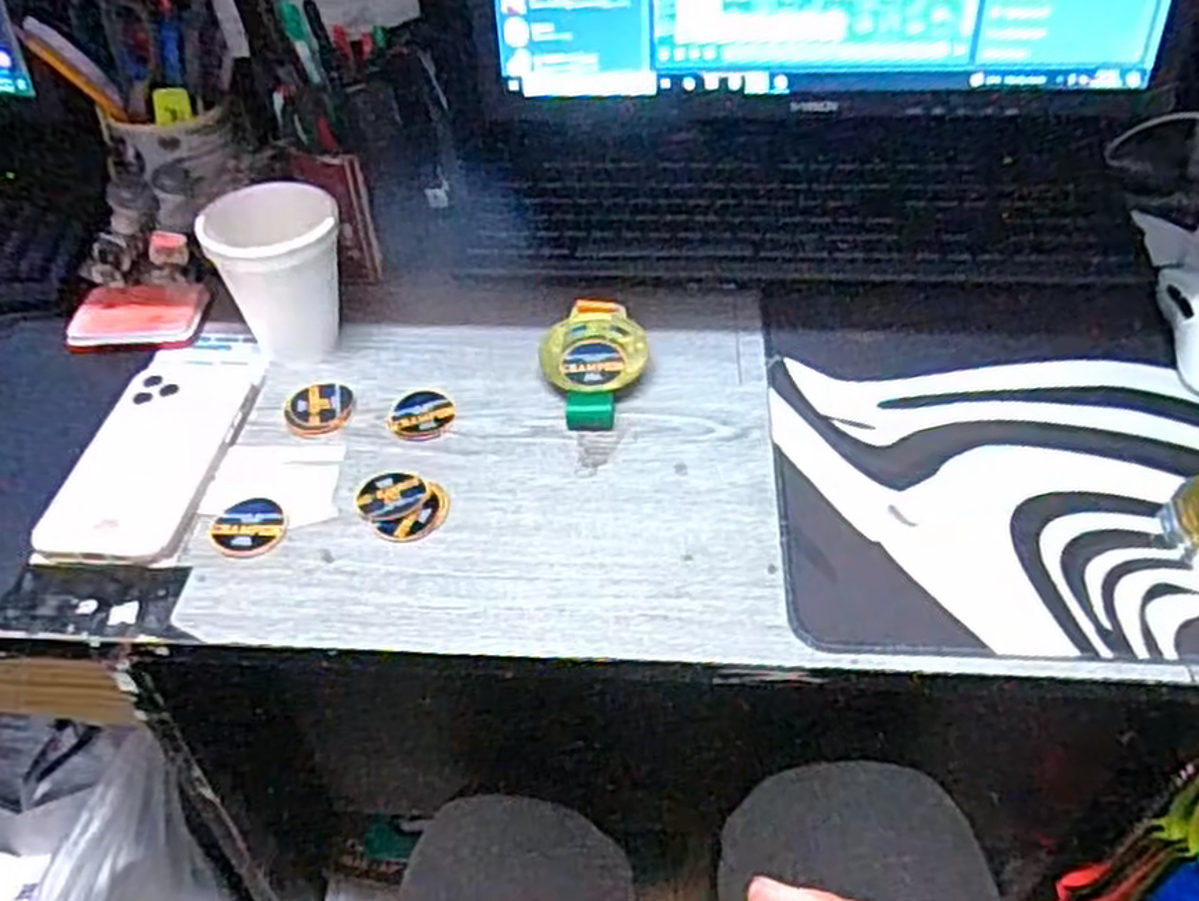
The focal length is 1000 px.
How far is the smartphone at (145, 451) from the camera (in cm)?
55.5
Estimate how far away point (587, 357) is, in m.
0.586
